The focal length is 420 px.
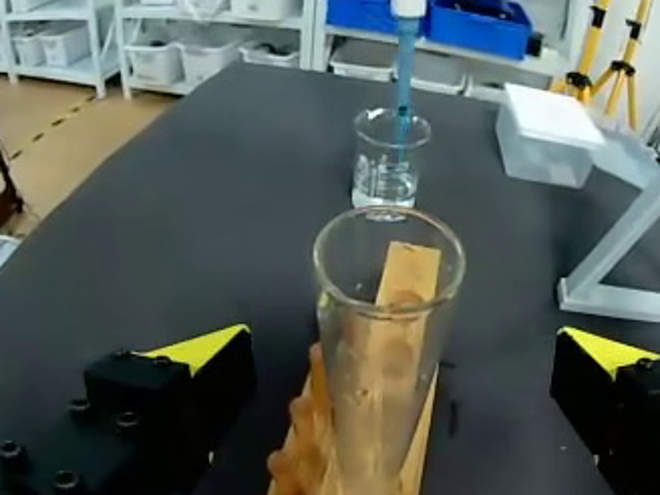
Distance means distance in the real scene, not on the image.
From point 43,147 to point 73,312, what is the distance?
2100 mm

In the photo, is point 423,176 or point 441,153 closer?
point 423,176

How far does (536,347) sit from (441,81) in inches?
71.62

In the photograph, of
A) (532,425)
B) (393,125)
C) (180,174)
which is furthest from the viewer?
(180,174)

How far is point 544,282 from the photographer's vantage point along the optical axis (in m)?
0.32

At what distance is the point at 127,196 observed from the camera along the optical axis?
1.282 ft

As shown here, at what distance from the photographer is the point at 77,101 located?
219.3 cm

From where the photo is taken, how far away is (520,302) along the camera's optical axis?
1.011 feet

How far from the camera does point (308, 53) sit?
1754 mm

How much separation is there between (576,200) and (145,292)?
432 millimetres

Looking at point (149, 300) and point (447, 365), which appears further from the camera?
point (149, 300)

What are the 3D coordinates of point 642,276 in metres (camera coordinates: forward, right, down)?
(0.322, 0.291, 0.039)

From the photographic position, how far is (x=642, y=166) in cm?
41.8

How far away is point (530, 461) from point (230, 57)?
2.11 m

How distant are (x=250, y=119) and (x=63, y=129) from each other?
2055 millimetres

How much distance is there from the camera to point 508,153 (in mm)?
444

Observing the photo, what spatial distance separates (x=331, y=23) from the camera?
1.59m

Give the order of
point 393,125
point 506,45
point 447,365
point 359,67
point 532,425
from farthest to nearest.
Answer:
point 359,67 > point 506,45 > point 393,125 > point 447,365 > point 532,425

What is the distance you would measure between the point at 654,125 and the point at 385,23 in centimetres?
174.5

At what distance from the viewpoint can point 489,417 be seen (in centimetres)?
24.1

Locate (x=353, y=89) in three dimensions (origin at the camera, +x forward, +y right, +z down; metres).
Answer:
(0.593, 0.030, -0.231)

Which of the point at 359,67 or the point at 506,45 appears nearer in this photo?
the point at 506,45

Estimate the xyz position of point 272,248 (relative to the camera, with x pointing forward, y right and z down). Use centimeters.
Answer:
(35.0, -4.7, 0.1)
